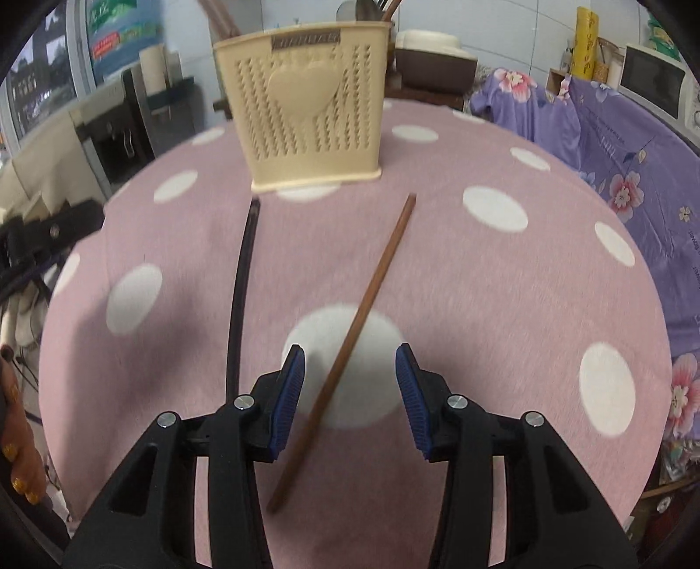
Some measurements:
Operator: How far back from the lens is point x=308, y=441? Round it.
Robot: Looks like 11 cm.
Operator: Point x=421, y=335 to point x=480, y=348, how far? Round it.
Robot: About 4 cm.
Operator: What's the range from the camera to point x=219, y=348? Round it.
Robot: 15 cm.
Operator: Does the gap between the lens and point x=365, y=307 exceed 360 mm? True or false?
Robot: false
